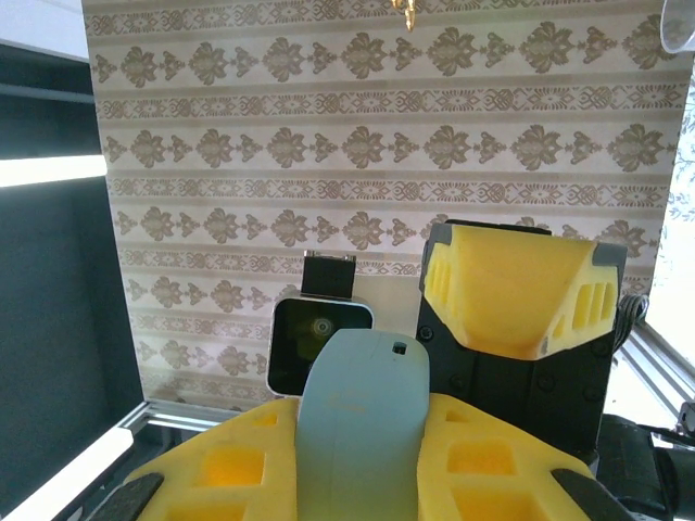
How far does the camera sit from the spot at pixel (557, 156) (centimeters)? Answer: ~64.4 cm.
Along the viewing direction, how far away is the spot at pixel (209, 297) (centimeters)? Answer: ~84.9 cm.
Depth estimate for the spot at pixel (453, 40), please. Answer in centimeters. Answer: ~63.6 cm.
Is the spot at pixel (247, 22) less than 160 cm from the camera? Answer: Yes.
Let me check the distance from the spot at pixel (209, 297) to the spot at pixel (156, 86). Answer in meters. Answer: ~0.405 m.
